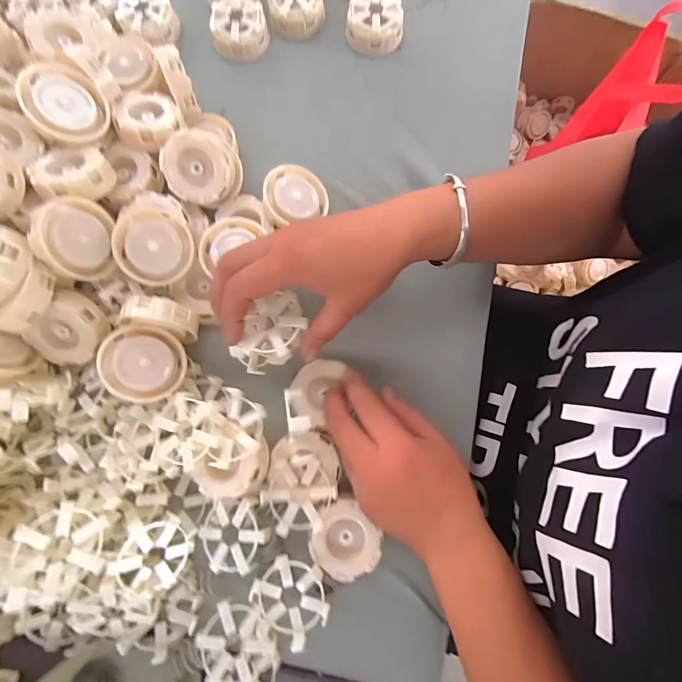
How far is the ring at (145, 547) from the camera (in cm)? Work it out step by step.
Opposite edges: (109, 562), (188, 561)
Real size ≈ 6.2 cm
Size in pixels = √((188 - 109)² + (562 - 561)²) = 79 px
Focal length ≈ 360 px
Distance = focal length · real size / size in pixels = 360 · 6.2 / 79 = 28.3 cm
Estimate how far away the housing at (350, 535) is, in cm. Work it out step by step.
Opposite edges: (320, 511), (371, 572)
Real size ≈ 6.6 cm
Size in pixels = √((371 - 320)² + (572 - 511)²) = 80 px
Distance = focal length · real size / size in pixels = 360 · 6.6 / 80 = 29.7 cm
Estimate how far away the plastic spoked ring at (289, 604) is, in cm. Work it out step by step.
Opposite edges: (268, 567), (325, 623)
Real size ≈ 6.2 cm
Size in pixels = √((325 - 268)² + (623 - 567)²) = 80 px
Distance = focal length · real size / size in pixels = 360 · 6.2 / 80 = 27.9 cm
